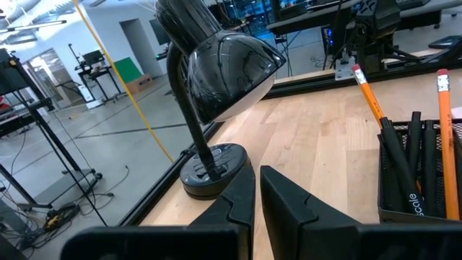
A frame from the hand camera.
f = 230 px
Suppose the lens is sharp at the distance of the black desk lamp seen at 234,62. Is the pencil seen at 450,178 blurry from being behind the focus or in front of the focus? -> in front of the focus
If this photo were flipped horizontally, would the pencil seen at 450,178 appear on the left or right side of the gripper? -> left
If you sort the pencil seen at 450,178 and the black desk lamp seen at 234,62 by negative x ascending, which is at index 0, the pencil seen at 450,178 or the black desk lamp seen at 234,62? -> the pencil
